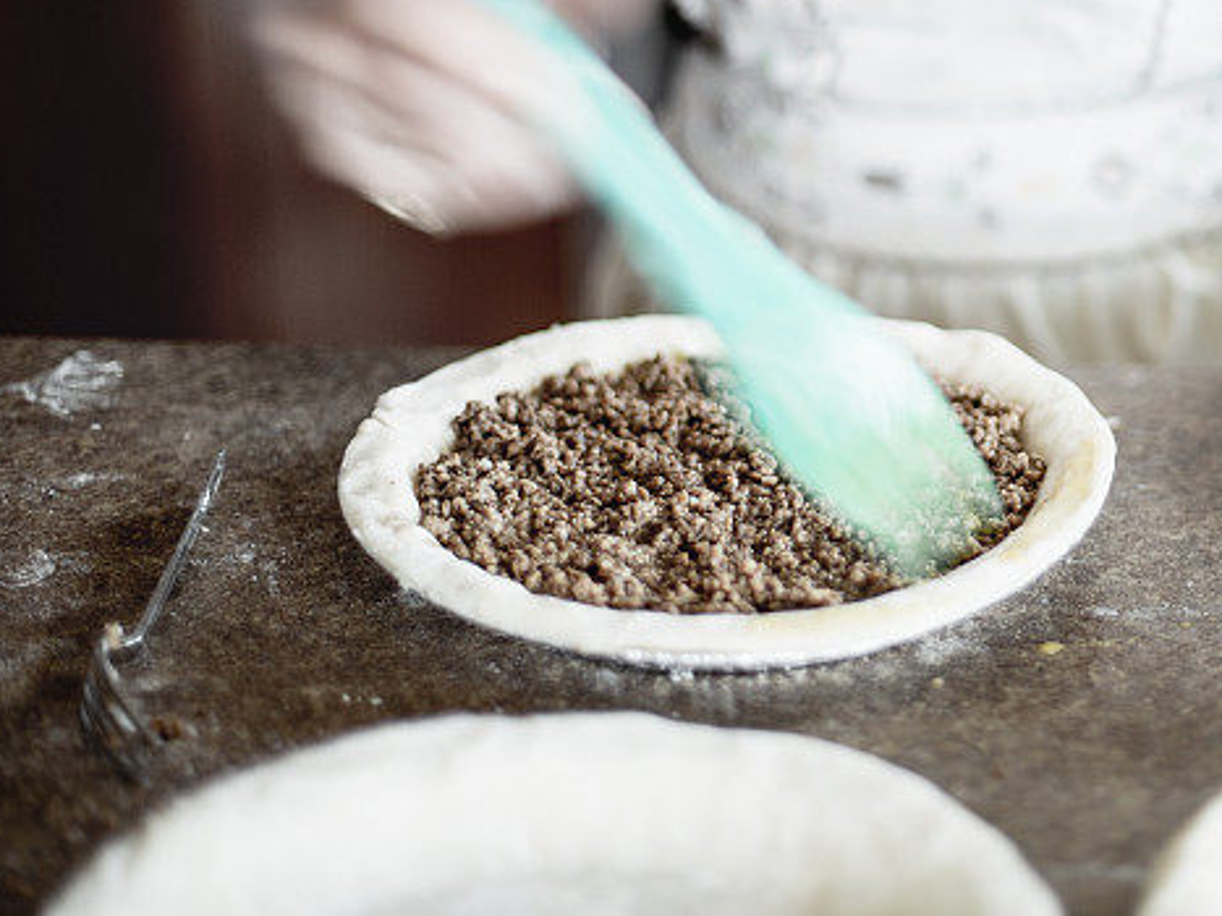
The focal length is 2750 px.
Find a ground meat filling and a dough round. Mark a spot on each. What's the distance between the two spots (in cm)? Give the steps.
Ground meat filling: pixel (665, 493), depth ≈ 81.2 cm
Dough round: pixel (715, 632), depth ≈ 73.5 cm
Gap across the image ≈ 3.7 cm
Depth gap = 81.2 − 73.5 = 7.7 cm
Straight-line distance = √(gap across the image² + depth gap²) = √(3.7² + 7.7²) = 8.5 cm
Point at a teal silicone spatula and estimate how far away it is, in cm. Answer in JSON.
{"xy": [647, 189], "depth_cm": 84.6}
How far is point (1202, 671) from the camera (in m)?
0.760
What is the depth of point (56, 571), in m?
0.803
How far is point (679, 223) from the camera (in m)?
0.842
